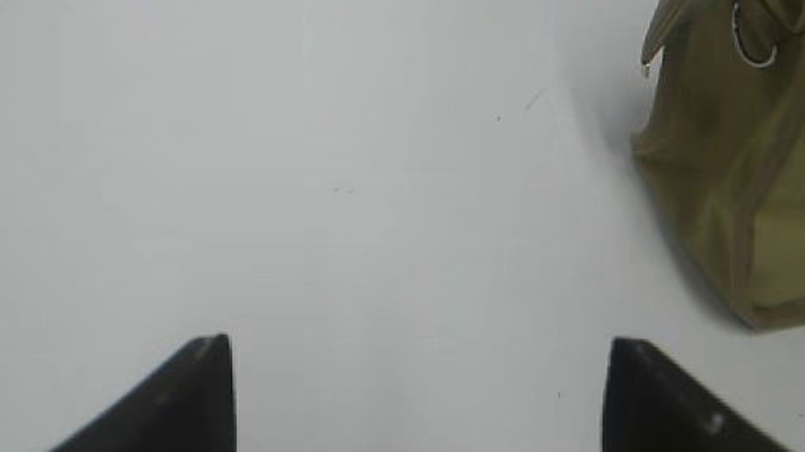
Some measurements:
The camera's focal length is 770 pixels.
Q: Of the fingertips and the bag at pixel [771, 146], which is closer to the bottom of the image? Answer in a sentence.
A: The fingertips are nearer the bottom of the image than the bag at pixel [771, 146].
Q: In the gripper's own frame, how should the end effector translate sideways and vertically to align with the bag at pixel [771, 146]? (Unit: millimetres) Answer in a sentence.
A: Aligning the claw with the bag at pixel [771, 146] in the gripper's own frame takes 165 mm to the right and 38 mm down.
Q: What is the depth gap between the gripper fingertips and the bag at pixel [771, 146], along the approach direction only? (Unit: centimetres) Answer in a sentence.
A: The gripper's remaining advance to be level with the bag at pixel [771, 146] is 24.0 cm.
